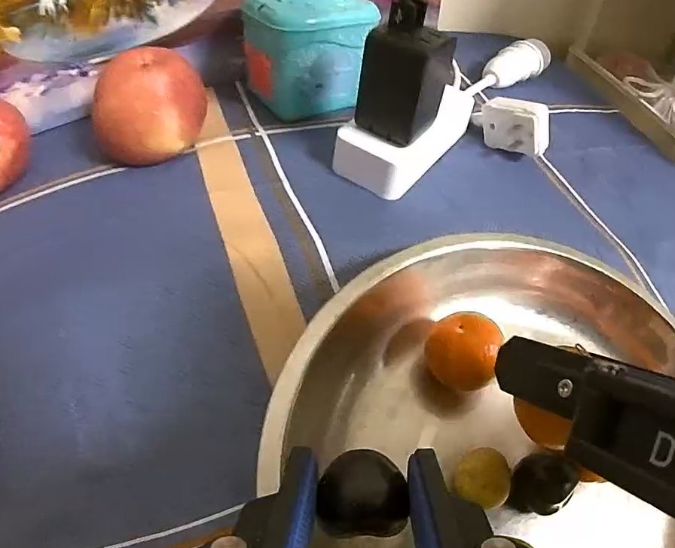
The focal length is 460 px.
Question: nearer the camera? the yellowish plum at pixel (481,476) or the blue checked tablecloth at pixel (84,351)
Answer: the yellowish plum

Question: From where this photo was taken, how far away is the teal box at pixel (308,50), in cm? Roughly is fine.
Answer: roughly 27 cm

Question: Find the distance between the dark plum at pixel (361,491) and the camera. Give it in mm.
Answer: roughly 109 mm

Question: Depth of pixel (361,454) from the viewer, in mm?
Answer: roughly 120 mm

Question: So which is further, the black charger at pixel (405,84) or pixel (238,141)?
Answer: pixel (238,141)

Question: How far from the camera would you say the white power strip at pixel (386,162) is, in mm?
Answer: roughly 261 mm

